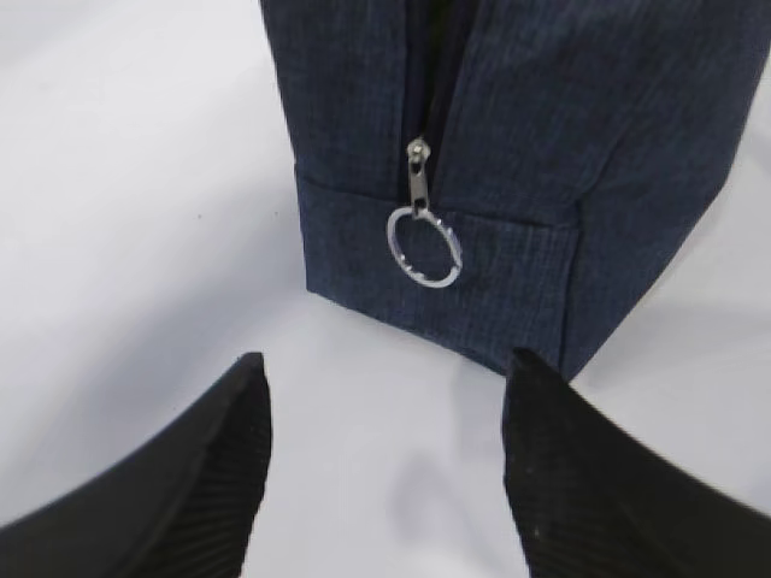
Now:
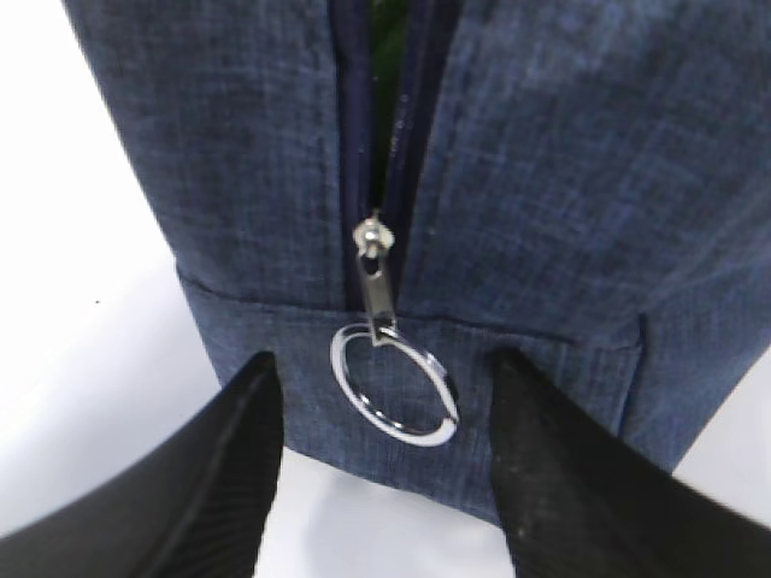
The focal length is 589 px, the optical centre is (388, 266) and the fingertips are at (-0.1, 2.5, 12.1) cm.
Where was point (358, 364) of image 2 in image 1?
[402, 236]
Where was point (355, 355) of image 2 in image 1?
[402, 232]
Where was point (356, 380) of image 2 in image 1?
[400, 250]
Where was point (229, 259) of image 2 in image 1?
[331, 162]
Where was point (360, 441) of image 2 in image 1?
[399, 298]
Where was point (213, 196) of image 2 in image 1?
[328, 122]
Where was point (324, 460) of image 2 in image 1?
[374, 316]
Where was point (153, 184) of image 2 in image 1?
[294, 113]
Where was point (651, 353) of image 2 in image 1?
[586, 234]
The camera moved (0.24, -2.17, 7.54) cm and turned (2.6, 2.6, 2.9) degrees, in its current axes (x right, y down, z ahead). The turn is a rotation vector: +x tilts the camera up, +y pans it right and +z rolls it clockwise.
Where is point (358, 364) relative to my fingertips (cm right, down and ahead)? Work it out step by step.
In image 1: (402, 236)
Lens distortion: small
Without the rotation = (402, 236) rotated by (-2.6, -2.6, -2.9) degrees = (374, 263)
Disparity in y = 263 - 364 = -101 px
Pixels from centre = 263 - 266 = -3 px
Depth = (focal length * move down - pixels from centre * move ahead) / disparity = (589 * (-2.17) - (-3) * 7.54) / (-101) = (-1278.13 - (-22.62)) / (-101) = -1255.51 / (-101) = 12.4 cm
Right of the camera = (x - centre x) * depth / focal length = (358 - 388) * 12.4 / 589 = -0.6 cm
Down from the camera = (y - centre y) * depth / focal length = (364 - 266) * 12.4 / 589 = 2.1 cm
From the fingertips = (right, down, depth) - fingertips = (-0.6, 2.1, 12.4) - (-0.1, 2.5, 12.1) = (-0.5, -0.4, 0.3) cm
Between the fingers? maybe
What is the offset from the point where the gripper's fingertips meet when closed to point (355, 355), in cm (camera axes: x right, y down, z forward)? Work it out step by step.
In image 1: (402, 232)
Lens distortion: small
Without the rotation = (402, 232) rotated by (-2.6, -2.6, -2.9) degrees = (374, 259)
Disparity in y = 259 - 355 = -96 px
Pixels from centre = 259 - 266 = -7 px
Depth = (focal length * move down - pixels from centre * move ahead) / disparity = (589 * (-2.17) - (-7) * 7.54) / (-96) = (-1278.13 - (-52.78)) / (-96) = -1225.35 / (-96) = 12.8 cm
Right of the camera = (x - centre x) * depth / focal length = (355 - 388) * 12.8 / 589 = -0.7 cm
Down from the camera = (y - centre y) * depth / focal length = (355 - 266) * 12.8 / 589 = 1.9 cm
From the fingertips = (right, down, depth) - fingertips = (-0.7, 1.9, 12.8) - (-0.1, 2.5, 12.1) = (-0.6, -0.6, 0.7) cm
Between the fingers? maybe
